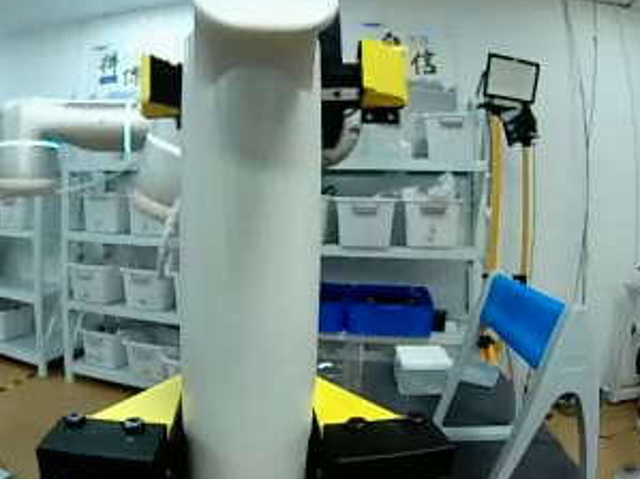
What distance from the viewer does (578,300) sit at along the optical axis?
2532mm

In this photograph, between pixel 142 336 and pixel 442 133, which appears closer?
pixel 442 133

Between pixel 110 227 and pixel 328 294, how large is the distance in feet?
4.337

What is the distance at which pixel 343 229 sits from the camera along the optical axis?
83.47 inches

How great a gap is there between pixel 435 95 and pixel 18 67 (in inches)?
130.03

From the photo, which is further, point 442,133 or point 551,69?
point 551,69

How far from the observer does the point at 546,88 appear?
2533 mm

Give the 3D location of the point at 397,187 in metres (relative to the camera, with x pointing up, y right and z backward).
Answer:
(0.294, 0.443, -2.547)

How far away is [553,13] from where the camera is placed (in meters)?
2.503

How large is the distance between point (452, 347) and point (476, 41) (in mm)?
1871

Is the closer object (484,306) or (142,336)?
(484,306)

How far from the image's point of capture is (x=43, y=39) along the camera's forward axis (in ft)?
9.677

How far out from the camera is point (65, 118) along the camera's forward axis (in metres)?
0.716

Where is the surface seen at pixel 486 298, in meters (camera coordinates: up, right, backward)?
(-0.087, 0.247, -0.630)

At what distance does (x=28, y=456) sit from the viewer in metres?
1.516

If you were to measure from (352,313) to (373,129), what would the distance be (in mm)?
898

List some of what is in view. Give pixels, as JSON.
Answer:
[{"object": "pipette", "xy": [251, 358]}]

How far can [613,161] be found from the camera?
250.2 cm
